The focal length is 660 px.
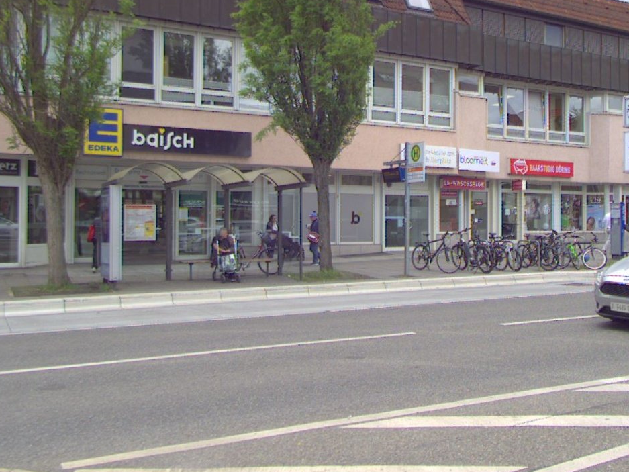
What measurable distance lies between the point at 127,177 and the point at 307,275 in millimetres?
8159

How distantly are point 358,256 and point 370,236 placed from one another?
321 centimetres

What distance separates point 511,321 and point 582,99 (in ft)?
79.5

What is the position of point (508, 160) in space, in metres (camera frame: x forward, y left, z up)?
(27.66, -8.23, 3.08)

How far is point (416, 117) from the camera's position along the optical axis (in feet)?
80.0

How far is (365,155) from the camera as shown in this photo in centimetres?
2325

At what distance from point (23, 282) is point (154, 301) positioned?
409 cm

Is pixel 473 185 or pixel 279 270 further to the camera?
pixel 473 185

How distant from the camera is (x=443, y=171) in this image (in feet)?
85.4

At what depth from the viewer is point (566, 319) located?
29.6 feet

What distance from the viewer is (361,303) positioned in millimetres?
11503

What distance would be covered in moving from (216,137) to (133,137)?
252 cm

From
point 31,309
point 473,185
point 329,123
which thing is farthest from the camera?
point 473,185

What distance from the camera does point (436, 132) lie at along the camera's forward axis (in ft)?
80.7

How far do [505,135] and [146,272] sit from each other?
56.1 ft

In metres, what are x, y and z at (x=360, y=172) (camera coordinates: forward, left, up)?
(25.59, -1.81, 2.36)

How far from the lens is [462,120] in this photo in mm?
25967

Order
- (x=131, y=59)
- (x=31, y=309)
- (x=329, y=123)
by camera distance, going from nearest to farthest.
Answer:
(x=31, y=309)
(x=329, y=123)
(x=131, y=59)

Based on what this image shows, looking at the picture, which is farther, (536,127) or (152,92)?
(536,127)

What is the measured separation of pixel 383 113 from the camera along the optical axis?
2383cm

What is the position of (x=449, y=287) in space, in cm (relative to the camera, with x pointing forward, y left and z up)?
(1452, -297, -107)

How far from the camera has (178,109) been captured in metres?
20.1
